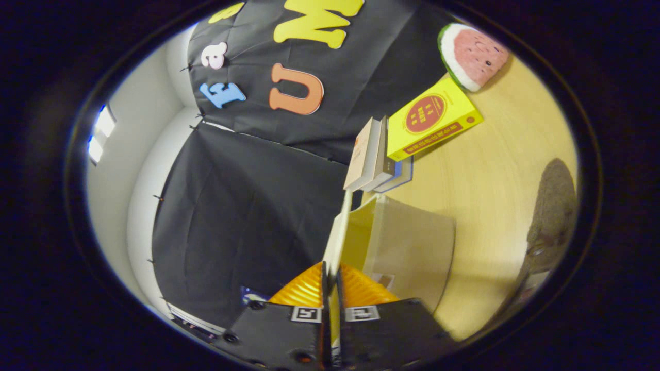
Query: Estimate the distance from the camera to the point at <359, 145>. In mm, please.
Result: Seen from the camera, the point at <359, 145> lies at a depth of 577 millimeters.
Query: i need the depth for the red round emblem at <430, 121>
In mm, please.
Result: From the viewpoint of this photo, the red round emblem at <430, 121> is 302 millimeters away.
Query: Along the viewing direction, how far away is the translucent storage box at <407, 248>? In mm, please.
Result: Along the camera's viewing axis, the translucent storage box at <407, 248> is 165 millimeters out.
